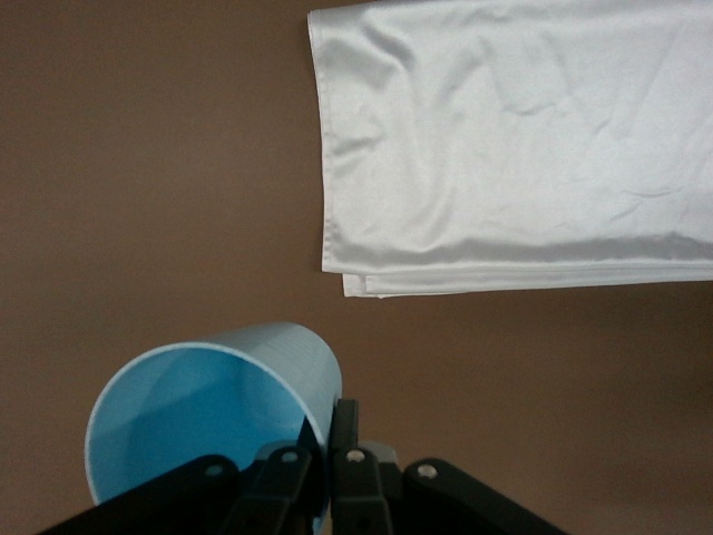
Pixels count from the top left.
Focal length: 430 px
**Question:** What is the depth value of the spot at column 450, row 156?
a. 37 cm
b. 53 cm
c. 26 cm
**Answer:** b

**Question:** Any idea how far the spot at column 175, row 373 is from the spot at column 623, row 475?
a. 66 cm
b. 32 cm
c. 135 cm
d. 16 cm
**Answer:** a

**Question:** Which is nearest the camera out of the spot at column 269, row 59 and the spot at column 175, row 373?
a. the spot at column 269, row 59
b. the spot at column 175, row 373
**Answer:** b

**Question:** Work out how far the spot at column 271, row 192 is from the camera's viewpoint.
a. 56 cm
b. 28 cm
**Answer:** a

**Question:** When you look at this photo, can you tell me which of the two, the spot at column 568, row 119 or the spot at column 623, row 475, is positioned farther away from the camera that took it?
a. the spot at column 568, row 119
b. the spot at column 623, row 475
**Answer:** b

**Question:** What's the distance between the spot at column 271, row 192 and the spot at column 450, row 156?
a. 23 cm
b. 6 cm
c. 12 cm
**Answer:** a

